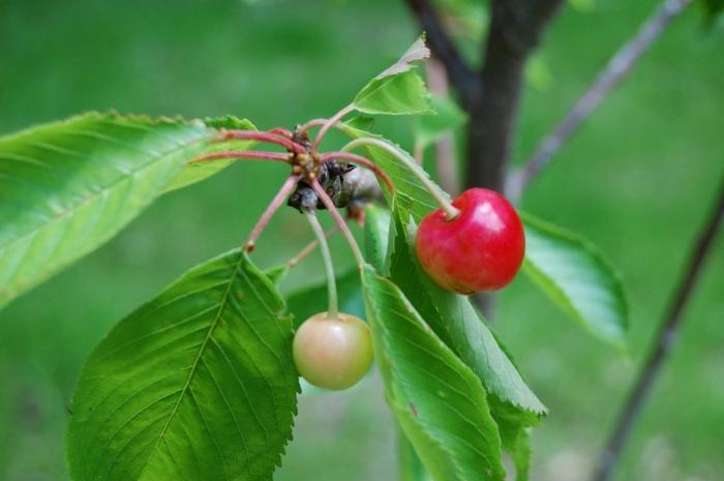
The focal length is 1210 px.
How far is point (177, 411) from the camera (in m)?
0.248
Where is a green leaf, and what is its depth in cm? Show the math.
Position in the image: (468, 342)
Opposite edges: (393, 216), (525, 475)
Span in the image = sqrt((525 - 393)^2 + (475 - 216)^2) = 291 px
Real span ≈ 6.0 cm
Distance from the camera = focal length * real span / span in the image = 1210 * 6.0 / 291 = 24.9 cm
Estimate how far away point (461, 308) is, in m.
0.248
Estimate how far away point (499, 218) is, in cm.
23.7
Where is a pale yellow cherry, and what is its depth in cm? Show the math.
Position in the image: (333, 350)
Opposite edges: (293, 352), (371, 349)
Span in the image = sqrt((371 - 293)^2 + (352 - 349)^2) = 78 px
Real span ≈ 1.6 cm
Distance from the camera = focal length * real span / span in the image = 1210 * 1.6 / 78 = 24.8 cm
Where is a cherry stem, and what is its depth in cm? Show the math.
Position in the image: (412, 168)
Opposite edges: (361, 138), (459, 211)
Span in the image = sqrt((459 - 361)^2 + (211 - 138)^2) = 122 px
Real span ≈ 2.5 cm
Distance from the camera = focal length * real span / span in the image = 1210 * 2.5 / 122 = 24.8 cm
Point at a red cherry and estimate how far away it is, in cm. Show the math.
Position in the image: (473, 243)
Opposite edges: (422, 266), (520, 221)
Span in the image = sqrt((520 - 422)^2 + (266 - 221)^2) = 108 px
Real span ≈ 2.1 cm
Distance from the camera = focal length * real span / span in the image = 1210 * 2.1 / 108 = 23.5 cm
